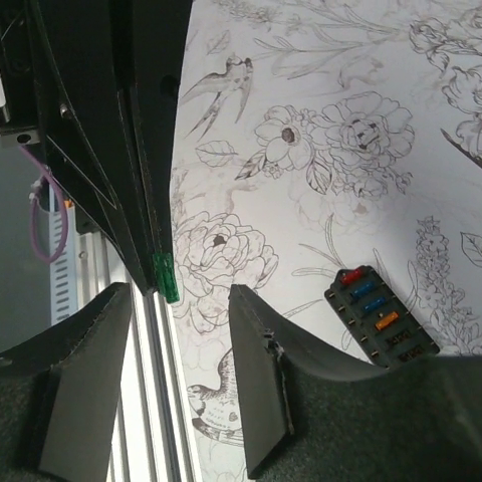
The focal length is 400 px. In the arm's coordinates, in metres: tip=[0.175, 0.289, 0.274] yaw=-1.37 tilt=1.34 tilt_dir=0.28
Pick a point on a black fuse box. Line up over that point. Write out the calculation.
Black fuse box: pixel (378, 313)
Where the gripper would land: (176, 296)
Gap right in the image ~ 0.096 m
Gap up in the image ~ 0.042 m (as if seen from straight overhead; perspective puts the point's pixel below the landing spot)
Image right, in the arm's axes = (cos(yaw), sin(yaw)) = (cos(-1.37), sin(-1.37)) = (0.199, -0.980)
Image up, in the arm's axes = (-sin(yaw), cos(yaw)) = (0.980, 0.199)
Move = gap right * image right + gap up * image up = 0.096 * (0.199, -0.980) + 0.042 * (0.980, 0.199) = (0.060, -0.086) m
New position = tip + move = (0.175, 0.289) + (0.060, -0.086) = (0.235, 0.203) m
Length of the move = sqrt(0.060**2 + (-0.086)**2) = 0.105 m
Lined up before moving (within 0.02 m)? 0.105 >= 0.02, so no
